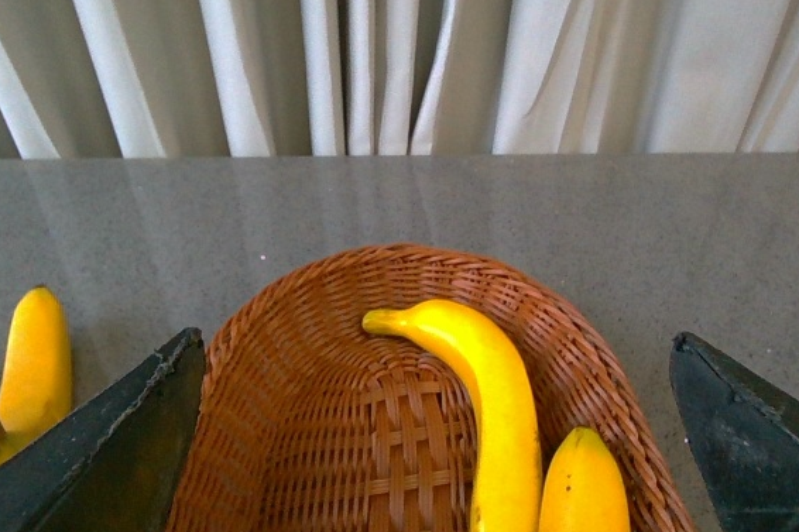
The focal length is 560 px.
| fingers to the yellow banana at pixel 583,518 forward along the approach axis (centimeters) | 6.1 |
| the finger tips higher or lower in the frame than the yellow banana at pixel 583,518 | higher |
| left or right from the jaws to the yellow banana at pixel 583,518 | right |
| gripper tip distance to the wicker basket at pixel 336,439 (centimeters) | 25.0 |
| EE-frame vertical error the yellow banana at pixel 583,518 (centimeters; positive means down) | +15.1 |
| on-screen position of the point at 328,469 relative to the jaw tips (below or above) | below |
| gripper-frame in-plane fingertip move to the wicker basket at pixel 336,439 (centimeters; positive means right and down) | (-4.0, +20.2) |
